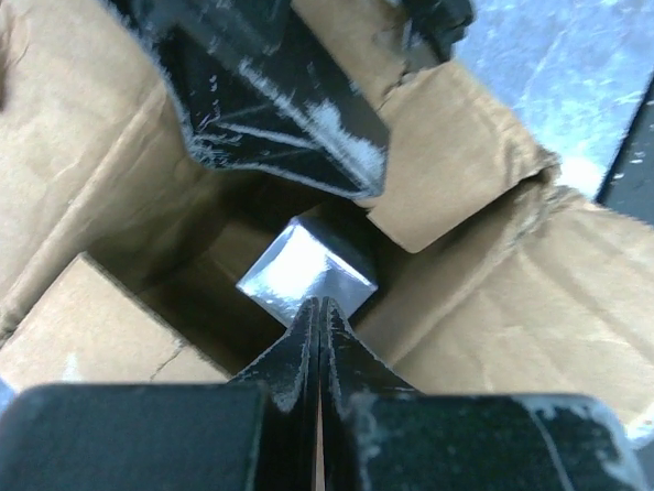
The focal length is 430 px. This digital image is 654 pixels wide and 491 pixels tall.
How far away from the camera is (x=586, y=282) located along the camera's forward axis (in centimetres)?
11.9

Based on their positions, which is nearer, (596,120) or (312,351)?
(312,351)

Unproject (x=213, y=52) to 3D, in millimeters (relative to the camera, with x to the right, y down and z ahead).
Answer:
(-19, -32, 73)

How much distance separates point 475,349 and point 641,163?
0.269 meters

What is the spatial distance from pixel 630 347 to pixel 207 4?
12.7cm

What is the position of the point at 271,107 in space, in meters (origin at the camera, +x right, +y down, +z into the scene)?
(-0.014, -0.035, 0.111)

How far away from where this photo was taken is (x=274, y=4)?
0.240 feet

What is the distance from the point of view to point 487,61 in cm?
31.5

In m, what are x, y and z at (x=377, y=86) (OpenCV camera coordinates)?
(0.014, -0.045, 0.123)

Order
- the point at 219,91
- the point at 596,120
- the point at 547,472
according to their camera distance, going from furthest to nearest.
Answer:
1. the point at 596,120
2. the point at 219,91
3. the point at 547,472

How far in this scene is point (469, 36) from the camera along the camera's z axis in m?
0.316

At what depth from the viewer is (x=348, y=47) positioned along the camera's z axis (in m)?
0.120

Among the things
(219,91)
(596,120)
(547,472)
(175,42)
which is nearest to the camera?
(547,472)

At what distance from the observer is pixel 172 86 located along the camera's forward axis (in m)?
0.105

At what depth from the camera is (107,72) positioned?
129 mm

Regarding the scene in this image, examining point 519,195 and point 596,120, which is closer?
point 519,195

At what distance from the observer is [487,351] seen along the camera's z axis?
11.9 centimetres

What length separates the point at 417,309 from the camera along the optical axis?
0.435 ft

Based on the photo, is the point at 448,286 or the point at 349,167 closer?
the point at 349,167

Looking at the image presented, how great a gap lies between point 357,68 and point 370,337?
0.084 m

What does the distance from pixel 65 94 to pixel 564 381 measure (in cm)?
16.6

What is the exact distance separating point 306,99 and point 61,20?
8.8 cm

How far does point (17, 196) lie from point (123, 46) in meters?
0.059
